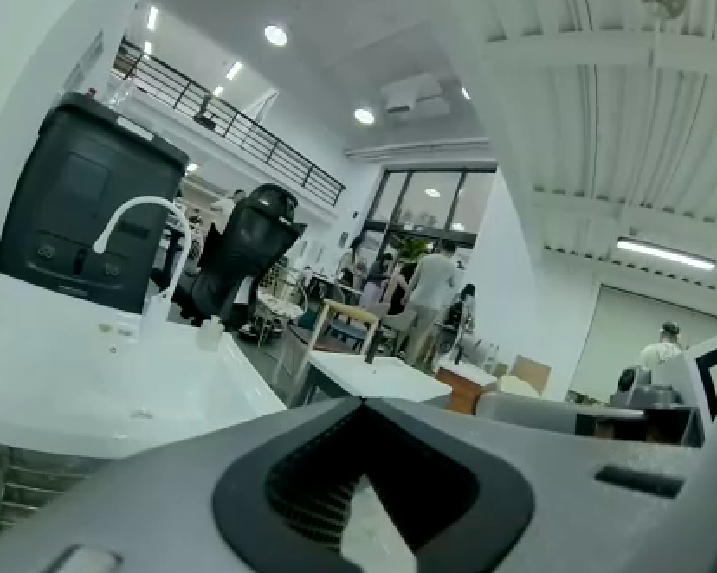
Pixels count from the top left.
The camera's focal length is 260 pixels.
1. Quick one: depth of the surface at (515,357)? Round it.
~4.1 metres
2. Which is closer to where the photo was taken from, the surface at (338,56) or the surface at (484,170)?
the surface at (338,56)
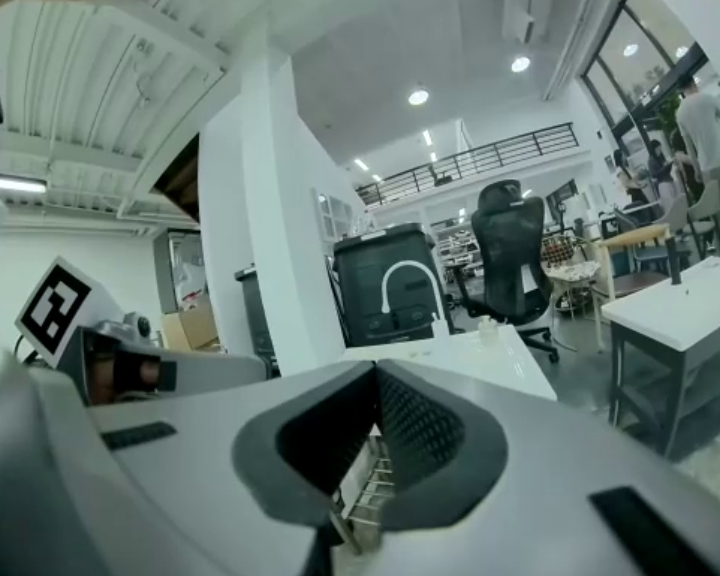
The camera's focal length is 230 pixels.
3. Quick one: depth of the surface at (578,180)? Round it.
~4.0 metres
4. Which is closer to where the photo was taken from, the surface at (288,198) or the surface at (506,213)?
the surface at (288,198)
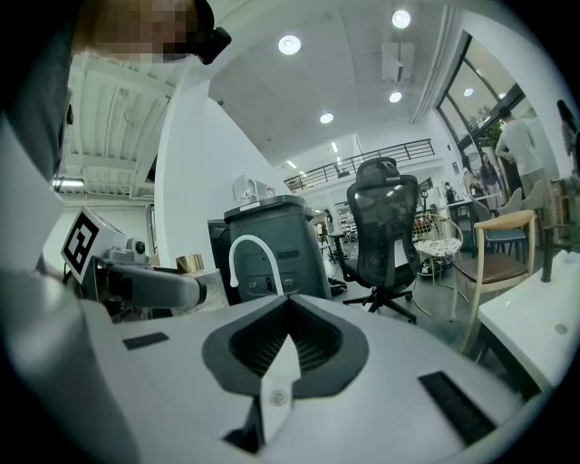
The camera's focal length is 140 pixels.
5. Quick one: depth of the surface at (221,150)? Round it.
~2.0 metres
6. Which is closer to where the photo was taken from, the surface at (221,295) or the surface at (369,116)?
the surface at (221,295)
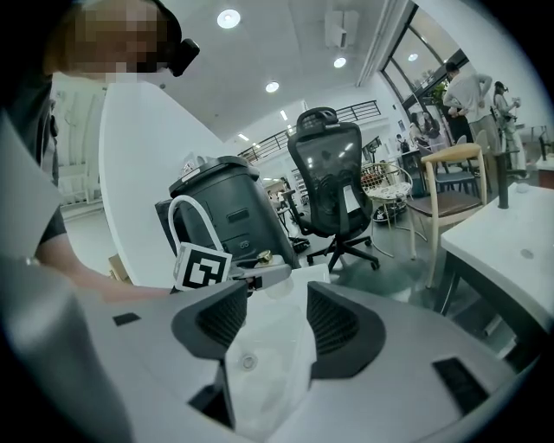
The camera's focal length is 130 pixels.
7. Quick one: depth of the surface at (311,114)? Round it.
~0.6 metres
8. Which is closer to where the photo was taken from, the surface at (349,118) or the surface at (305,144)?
the surface at (305,144)
